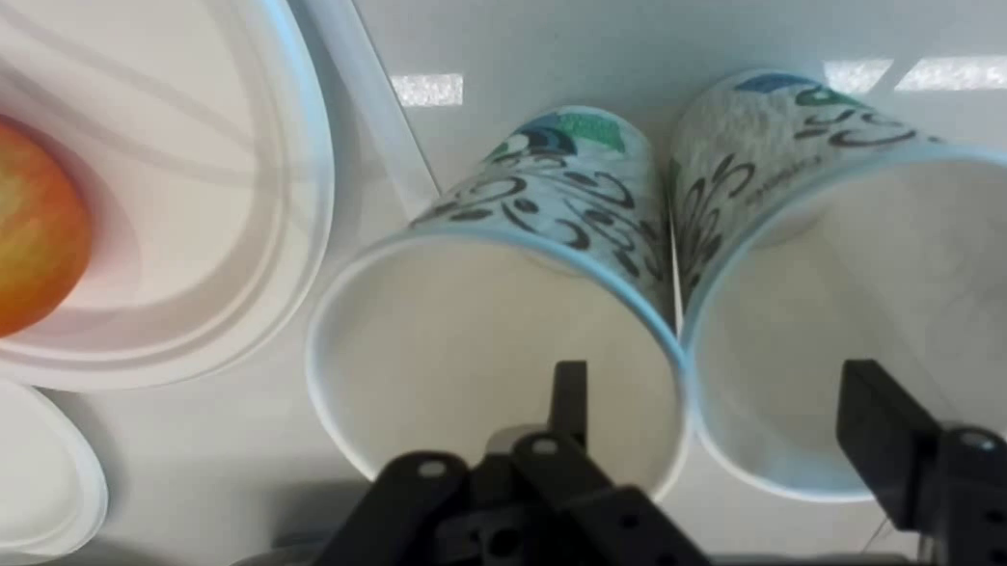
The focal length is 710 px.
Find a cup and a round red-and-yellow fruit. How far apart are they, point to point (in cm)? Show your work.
Cup: pixel (887, 245), depth: about 20.1 cm
Round red-and-yellow fruit: pixel (30, 224), depth: about 22.1 cm
Gap in the image plane: about 25.9 cm
Depth gap = 22.1 - 20.1 = 2.0 cm
Straight-line distance = sqrt(gap in the image plane^2 + depth gap^2) = sqrt(25.9^2 + 2.0^2) = 26.0 cm
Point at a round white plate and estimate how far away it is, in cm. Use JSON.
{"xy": [146, 62], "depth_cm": 22.5}
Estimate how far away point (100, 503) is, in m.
0.331
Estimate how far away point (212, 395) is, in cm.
30.5
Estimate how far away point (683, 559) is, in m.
0.087
